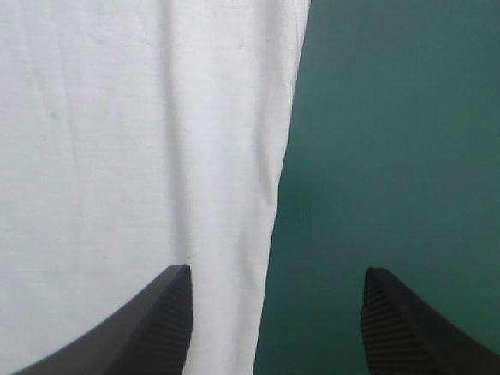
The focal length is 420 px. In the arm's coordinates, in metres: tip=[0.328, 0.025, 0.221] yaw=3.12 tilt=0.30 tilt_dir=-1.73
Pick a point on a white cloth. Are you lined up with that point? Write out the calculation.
White cloth: pixel (145, 109)
Going straight down, the gripper lands at: (264, 222)
Error right in the image ≈ -0.072 m
Error up in the image ≈ 0.067 m
Image right, in the arm's axes = (cos(yaw), sin(yaw)) = (cos(3.12), sin(3.12)) = (-1.000, 0.022)
Image up, in the arm's axes = (-sin(yaw), cos(yaw)) = (-0.022, -1.000)
Move = error right × image right + error up × image up = -0.072 × (-1.000, 0.022) + 0.067 × (-0.022, -1.000) = (0.071, -0.069) m
Goal = tip + move = (0.328, 0.025) + (0.071, -0.069) = (0.399, -0.044) m
Length of the move = √(0.071² + (-0.069)²) = 0.099 m
Lined up (within 0.02 m)? 0.099 ≥ 0.02, so no
